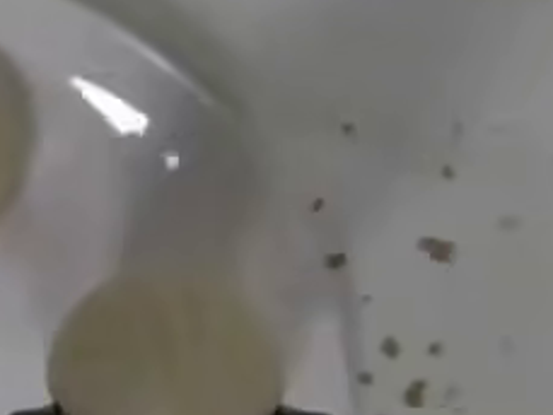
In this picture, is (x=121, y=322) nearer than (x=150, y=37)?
Yes

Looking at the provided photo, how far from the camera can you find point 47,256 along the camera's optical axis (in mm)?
265

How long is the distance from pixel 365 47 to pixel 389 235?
7.1 cm

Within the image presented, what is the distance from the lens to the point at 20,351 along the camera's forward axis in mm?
264

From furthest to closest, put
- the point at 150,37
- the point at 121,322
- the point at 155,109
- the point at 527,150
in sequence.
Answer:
the point at 527,150, the point at 150,37, the point at 155,109, the point at 121,322

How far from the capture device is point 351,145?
1.007 feet

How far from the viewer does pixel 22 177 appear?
256 millimetres

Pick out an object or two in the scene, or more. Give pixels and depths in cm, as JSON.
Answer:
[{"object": "bun", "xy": [165, 370], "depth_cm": 21.9}]

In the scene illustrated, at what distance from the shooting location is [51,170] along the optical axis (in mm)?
261

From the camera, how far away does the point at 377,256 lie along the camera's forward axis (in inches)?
12.19

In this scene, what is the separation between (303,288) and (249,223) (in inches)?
1.21

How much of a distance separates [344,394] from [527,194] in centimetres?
10.7

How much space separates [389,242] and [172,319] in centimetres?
11.3

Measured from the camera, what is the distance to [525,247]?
327 millimetres

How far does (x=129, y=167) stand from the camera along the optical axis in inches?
10.44

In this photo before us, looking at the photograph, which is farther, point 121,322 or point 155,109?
point 155,109

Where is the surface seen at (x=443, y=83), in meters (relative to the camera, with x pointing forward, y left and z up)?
(0.318, -0.061, 0.047)

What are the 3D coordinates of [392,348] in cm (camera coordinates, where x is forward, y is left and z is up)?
(31.1, -4.2, -5.4)
